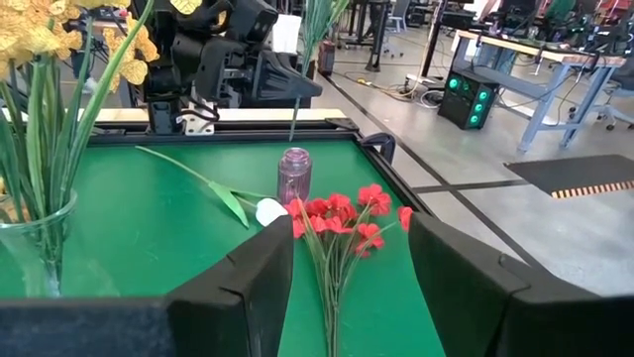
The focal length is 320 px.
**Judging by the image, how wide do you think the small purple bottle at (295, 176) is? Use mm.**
42 millimetres

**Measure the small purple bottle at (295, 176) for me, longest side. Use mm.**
69 millimetres

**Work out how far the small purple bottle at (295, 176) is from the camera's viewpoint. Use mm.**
422 millimetres

